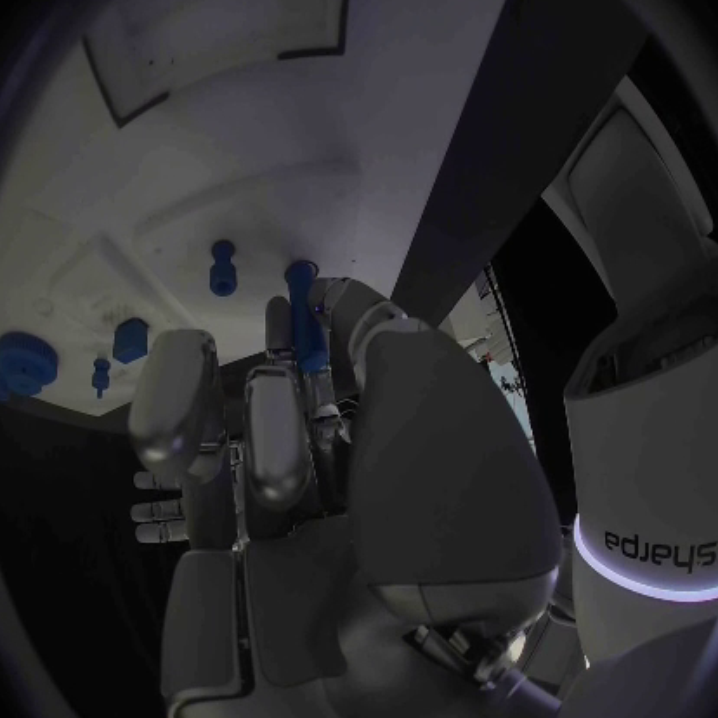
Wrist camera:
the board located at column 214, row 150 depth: 6.7 cm
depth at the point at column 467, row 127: 9.2 cm
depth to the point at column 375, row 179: 11.0 cm
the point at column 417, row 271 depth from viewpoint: 20.8 cm
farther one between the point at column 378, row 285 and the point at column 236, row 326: the point at column 378, row 285
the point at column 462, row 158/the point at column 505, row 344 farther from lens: the point at column 505, row 344
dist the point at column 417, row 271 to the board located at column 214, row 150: 17.8 cm
